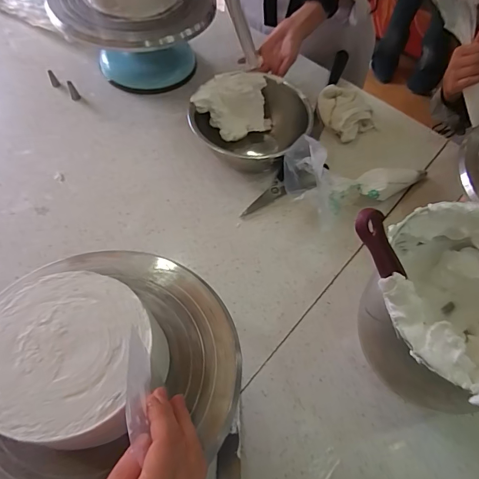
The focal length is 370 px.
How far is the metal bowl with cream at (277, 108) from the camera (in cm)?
69.5
